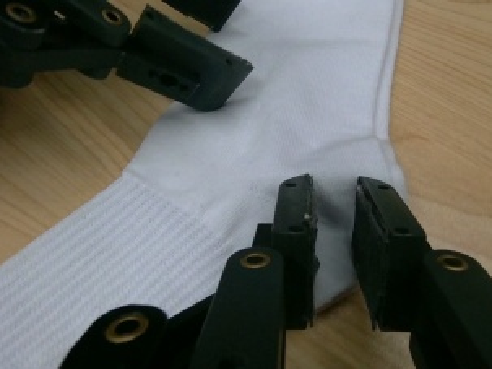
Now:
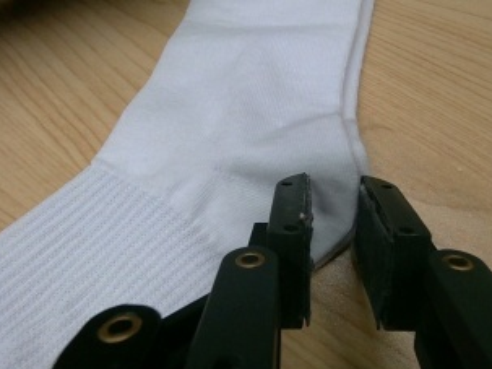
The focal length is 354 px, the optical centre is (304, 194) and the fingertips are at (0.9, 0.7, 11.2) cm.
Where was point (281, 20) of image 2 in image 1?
[311, 33]
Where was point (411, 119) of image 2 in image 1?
[446, 129]
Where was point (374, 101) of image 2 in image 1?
[408, 111]
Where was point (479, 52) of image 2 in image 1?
out of view
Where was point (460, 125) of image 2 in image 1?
out of view
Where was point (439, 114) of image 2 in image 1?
[473, 124]
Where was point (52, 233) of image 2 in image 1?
[83, 245]
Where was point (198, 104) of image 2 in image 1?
[233, 122]
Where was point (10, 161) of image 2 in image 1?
[43, 172]
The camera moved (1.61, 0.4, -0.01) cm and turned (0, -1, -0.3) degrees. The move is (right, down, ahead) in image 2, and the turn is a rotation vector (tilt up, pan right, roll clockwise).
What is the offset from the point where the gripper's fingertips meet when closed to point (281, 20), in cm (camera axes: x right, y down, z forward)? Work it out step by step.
Same point in image 1: (311, 33)
Lens distortion: small
Without the rotation = (311, 33) rotated by (0, 1, 0.3) degrees = (318, 33)
Parallax in x = 318 − 281 = 37 px
Pixels from centre = 318 − 304 = 14 px
Depth = (focal length × move right − pixels from centre × move ahead) / parallax = (354 × 1.61 − 14 × (-0.01)) / 37 = (569.94 − (-0.14)) / 37 = 570.08 / 37 = 15.4 cm
Right of the camera = (x − centre x) × depth / focal length = (281 − 304) × 15.4 / 354 = -1.0 cm
Down from the camera = (y − centre y) × depth / focal length = (20 − 194) × 15.4 / 354 = -7.6 cm
Offset = (right, down, depth) − fingertips = (-1.0, -7.6, 15.4) − (0.9, 0.7, 11.2) = (-1.9, -8.3, 4.2) cm
Would the fingertips close on that exact spot? no
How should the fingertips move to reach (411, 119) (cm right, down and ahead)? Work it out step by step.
Same point in image 1: (446, 129)
Lens distortion: small
Without the rotation = (446, 129) rotated by (0, 1, 0.3) degrees = (454, 129)
Parallax in x = 454 − 411 = 43 px
Pixels from centre = 454 − 304 = 150 px
Depth = (focal length × move right − pixels from centre × move ahead) / parallax = (354 × 1.61 − 150 × (-0.01)) / 43 = (569.94 − (-1.5)) / 43 = 571.44 / 43 = 13.3 cm
Right of the camera = (x − centre x) × depth / focal length = (411 − 304) × 13.3 / 354 = 4.0 cm
Down from the camera = (y − centre y) × depth / focal length = (119 − 194) × 13.3 / 354 = -2.8 cm
Offset = (right, down, depth) − fingertips = (4.0, -2.8, 13.3) − (0.9, 0.7, 11.2) = (3.1, -3.5, 2.1) cm
Would the fingertips close on that exact spot? no
